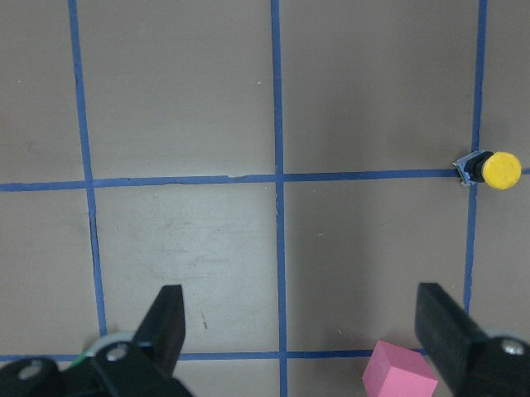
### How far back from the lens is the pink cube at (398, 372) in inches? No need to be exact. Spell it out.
Eighteen inches

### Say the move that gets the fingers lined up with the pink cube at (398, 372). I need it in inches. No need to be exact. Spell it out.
Right five inches and down nine inches

